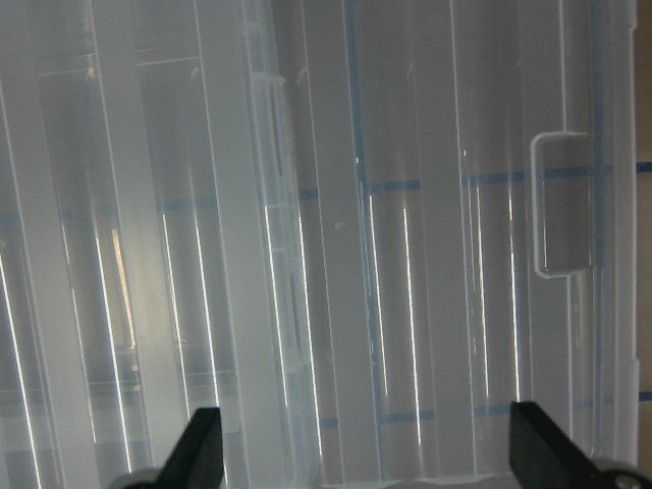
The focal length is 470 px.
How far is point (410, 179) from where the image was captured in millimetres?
462

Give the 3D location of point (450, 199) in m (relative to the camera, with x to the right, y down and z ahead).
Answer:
(0.120, -0.045, 0.465)

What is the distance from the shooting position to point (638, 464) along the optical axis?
1.644 feet

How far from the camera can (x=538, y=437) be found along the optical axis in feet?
0.415

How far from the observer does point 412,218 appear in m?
0.467

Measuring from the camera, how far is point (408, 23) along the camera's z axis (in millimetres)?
443

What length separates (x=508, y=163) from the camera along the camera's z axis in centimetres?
46.1

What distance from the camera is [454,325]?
48.2cm

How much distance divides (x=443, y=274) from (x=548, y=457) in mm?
361

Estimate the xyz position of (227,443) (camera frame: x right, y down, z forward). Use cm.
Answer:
(-9.7, 19.3, 45.9)

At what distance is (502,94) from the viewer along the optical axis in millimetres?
452

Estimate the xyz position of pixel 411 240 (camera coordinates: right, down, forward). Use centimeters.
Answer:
(8.2, -0.4, 47.0)

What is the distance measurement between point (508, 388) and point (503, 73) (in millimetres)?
315

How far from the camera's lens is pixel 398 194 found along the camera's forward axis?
46.3cm
